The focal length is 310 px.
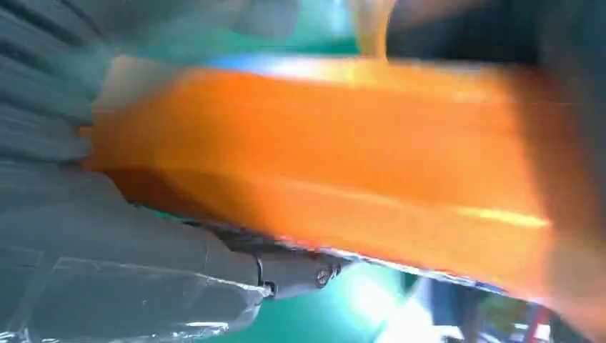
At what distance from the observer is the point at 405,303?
641 mm

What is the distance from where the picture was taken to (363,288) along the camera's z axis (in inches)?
19.79

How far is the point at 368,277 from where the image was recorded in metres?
0.508

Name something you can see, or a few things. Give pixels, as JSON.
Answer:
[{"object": "bottle", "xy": [321, 164]}]

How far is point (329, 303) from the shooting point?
0.442 meters
